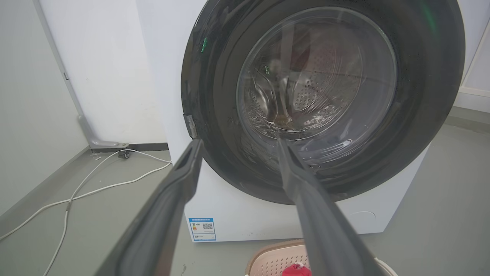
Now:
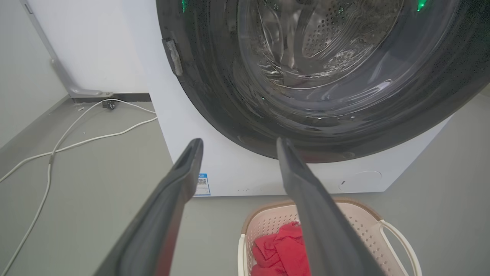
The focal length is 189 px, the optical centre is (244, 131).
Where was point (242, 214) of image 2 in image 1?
[247, 259]
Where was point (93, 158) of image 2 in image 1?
[107, 205]
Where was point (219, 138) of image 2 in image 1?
[224, 185]
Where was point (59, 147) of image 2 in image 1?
[76, 194]
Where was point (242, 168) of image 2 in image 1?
[245, 212]
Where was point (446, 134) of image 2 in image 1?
[439, 172]
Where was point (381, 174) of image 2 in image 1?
[375, 214]
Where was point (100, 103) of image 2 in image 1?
[116, 153]
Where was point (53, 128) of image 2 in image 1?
[72, 177]
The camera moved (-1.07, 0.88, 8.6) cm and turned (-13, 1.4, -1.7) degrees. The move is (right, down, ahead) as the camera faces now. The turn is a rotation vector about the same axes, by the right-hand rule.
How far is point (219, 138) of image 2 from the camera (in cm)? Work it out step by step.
Same point in image 1: (224, 185)
Lens distortion: small
Without the rotation = (224, 185) rotated by (13, -1.4, 1.7) degrees = (219, 140)
Disparity in y = 140 - 138 = 2 px, too small to triangulate
Depth by eye: about 39.9 cm
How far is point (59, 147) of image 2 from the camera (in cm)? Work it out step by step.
Same point in image 1: (76, 194)
Lens distortion: too large to triangulate
Depth by eye: about 76.9 cm
